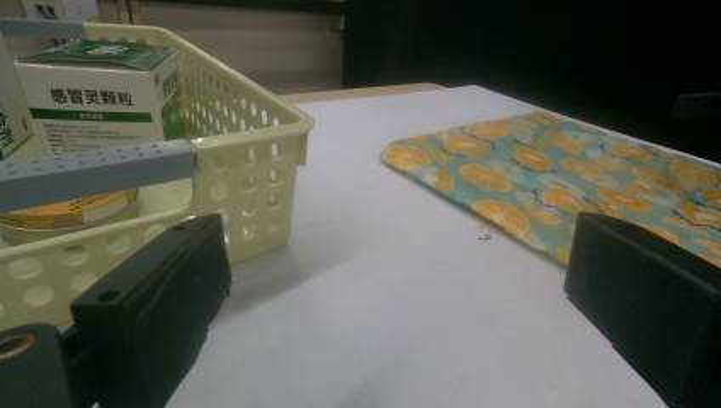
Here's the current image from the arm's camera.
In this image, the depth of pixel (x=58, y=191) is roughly 12.4 cm.
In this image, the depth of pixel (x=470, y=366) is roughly 17.6 cm.
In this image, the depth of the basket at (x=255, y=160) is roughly 18.1 cm.
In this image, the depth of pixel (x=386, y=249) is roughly 24.6 cm.
